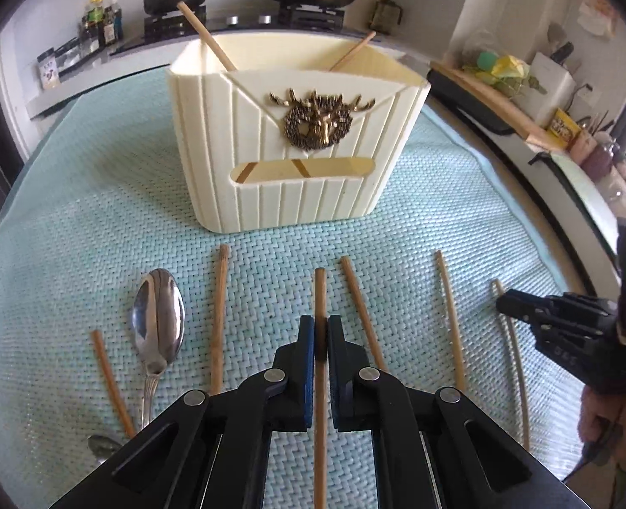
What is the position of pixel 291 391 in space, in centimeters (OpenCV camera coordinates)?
(-0.7, 4.2, 7.2)

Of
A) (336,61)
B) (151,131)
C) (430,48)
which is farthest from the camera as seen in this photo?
(430,48)

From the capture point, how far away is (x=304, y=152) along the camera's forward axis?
0.148 metres

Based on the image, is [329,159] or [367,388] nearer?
[367,388]

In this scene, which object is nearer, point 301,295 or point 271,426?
point 271,426

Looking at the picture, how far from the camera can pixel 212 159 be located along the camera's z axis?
13.5 cm

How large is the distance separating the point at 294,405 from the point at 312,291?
117 millimetres

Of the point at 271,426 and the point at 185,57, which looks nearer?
the point at 271,426

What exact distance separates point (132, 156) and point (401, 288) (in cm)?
31.6

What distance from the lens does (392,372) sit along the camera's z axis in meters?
0.157

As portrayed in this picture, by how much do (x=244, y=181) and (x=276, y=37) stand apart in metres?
0.144

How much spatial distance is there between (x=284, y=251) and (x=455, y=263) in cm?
15.6

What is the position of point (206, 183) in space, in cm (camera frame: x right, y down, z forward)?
(-6.8, -4.5, 15.1)

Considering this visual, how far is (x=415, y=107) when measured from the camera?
0.136 metres

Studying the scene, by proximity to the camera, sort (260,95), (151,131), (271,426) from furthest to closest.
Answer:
(151,131) > (260,95) > (271,426)

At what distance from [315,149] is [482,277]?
198 millimetres

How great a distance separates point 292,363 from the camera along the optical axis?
3.29 inches

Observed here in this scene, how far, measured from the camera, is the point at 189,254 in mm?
184

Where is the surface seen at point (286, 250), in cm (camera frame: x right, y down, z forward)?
(-2.0, -0.3, 19.6)

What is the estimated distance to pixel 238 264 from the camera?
0.605ft

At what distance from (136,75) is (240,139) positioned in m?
0.543

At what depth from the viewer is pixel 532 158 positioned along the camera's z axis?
30.5cm

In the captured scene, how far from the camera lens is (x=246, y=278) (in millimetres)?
179
